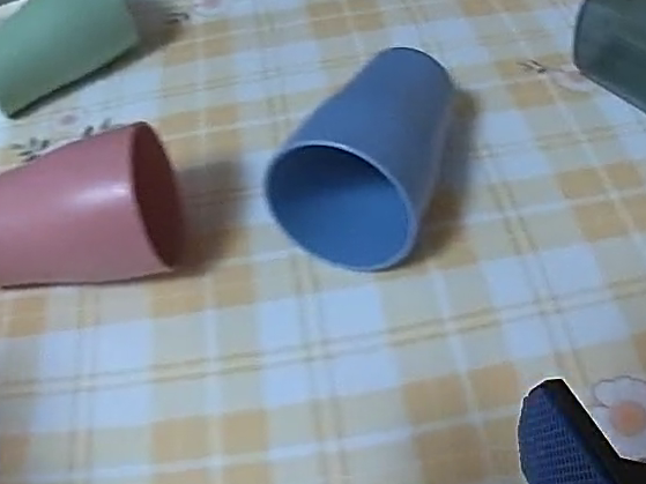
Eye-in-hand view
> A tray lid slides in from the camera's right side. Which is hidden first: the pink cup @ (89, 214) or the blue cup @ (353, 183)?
The blue cup
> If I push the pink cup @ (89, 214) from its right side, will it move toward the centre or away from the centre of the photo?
Away from the centre
